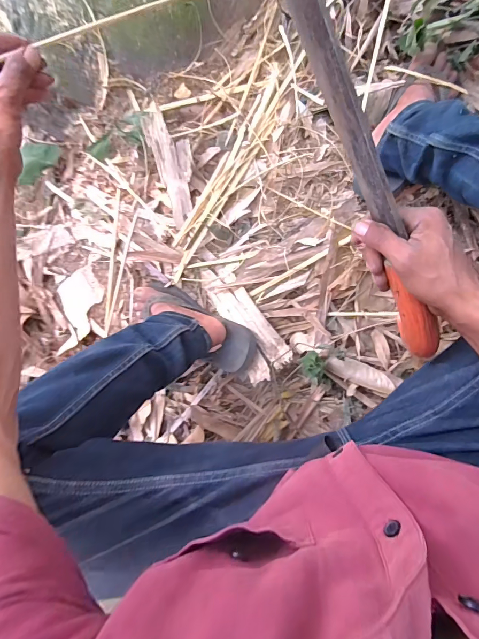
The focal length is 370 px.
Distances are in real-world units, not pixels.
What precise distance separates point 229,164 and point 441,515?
22.78 inches

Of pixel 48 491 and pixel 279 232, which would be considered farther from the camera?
pixel 279 232

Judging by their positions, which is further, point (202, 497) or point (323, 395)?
point (323, 395)

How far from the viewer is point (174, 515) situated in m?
0.361

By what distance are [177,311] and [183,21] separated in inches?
18.46

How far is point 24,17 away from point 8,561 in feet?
2.409

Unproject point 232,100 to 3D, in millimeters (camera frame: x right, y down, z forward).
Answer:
(-11, -380, 604)

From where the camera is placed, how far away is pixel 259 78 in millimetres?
594

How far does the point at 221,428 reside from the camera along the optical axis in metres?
0.670

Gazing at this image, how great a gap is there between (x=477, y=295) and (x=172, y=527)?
33.0 centimetres

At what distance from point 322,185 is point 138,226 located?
356 mm

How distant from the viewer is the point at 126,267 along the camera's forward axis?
0.730m

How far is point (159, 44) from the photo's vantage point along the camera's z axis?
0.581m

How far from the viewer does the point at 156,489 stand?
366 mm

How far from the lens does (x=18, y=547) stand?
22.6 centimetres

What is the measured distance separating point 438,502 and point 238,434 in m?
0.457

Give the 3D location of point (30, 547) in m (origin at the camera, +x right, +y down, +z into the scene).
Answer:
(-0.114, 0.124, 0.230)

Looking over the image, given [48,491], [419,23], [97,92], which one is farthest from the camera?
[97,92]

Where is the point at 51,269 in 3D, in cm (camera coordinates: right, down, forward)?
(-39.9, -11.1, 82.3)

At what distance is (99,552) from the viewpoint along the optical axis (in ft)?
1.112

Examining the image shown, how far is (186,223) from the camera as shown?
67.1cm

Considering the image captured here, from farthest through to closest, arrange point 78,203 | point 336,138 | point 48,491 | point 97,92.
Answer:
point 78,203
point 97,92
point 336,138
point 48,491
